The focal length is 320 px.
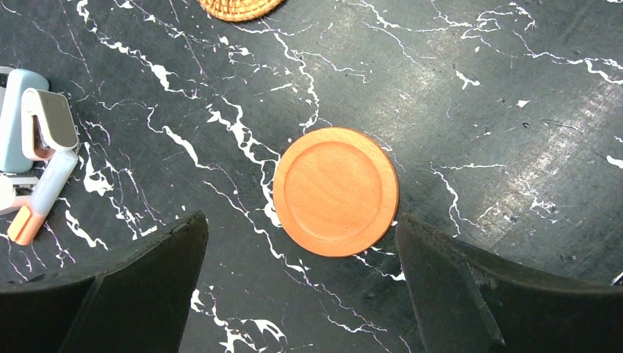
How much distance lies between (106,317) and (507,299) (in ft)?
0.296

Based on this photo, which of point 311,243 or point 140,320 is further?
point 311,243

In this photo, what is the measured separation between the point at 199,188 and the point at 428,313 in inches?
8.16

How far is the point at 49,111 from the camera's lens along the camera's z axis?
29.7cm

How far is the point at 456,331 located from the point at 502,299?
2.7cm

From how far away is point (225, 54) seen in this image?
257mm

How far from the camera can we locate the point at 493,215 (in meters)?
0.194

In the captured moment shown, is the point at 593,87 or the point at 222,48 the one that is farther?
the point at 222,48

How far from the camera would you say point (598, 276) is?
177mm

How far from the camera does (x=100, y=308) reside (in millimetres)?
68

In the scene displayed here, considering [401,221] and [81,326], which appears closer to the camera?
[81,326]

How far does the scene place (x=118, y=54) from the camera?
0.296m

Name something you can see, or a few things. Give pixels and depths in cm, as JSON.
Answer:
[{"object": "smooth orange coaster", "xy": [336, 191], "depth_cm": 22.1}]

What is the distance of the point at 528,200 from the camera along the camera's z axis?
18.8cm

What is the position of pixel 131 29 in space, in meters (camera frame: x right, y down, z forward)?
(-0.161, -0.139, 0.290)

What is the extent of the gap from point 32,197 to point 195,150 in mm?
193

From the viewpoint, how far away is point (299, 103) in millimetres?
236

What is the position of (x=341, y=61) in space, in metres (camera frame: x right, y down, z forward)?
(0.026, -0.084, 0.225)
